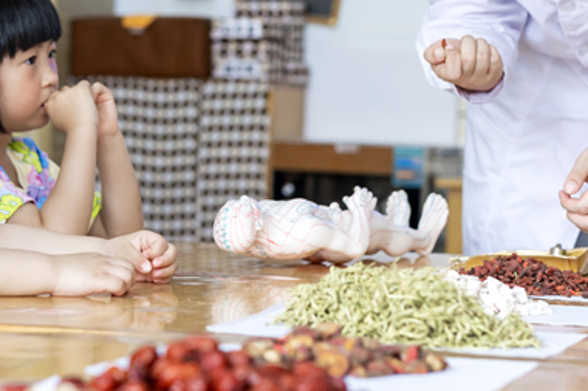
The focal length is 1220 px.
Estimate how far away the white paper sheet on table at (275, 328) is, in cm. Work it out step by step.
Opposite edges: (238, 319), (571, 345)
Real span ~ 30.8 cm
Span in the image = sqrt((571 - 238)**2 + (345 - 319)**2) = 334 px
Depth = focal length * real span / span in the image = 1220 * 30.8 / 334 = 112.5 cm
